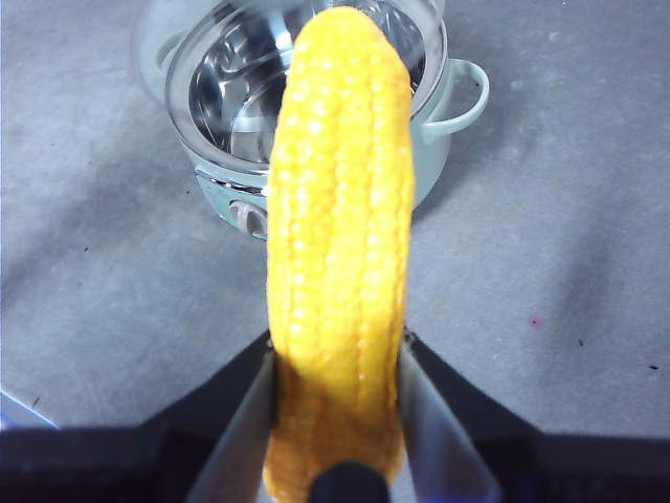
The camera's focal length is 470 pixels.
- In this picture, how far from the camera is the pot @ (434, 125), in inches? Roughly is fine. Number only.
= 14
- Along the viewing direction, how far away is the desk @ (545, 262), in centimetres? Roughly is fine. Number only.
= 42
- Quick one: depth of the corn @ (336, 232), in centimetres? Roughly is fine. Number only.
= 11
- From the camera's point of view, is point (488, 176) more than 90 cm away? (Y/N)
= N
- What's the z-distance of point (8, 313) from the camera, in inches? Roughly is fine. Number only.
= 19
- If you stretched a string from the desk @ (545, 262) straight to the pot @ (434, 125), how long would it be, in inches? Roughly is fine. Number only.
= 6
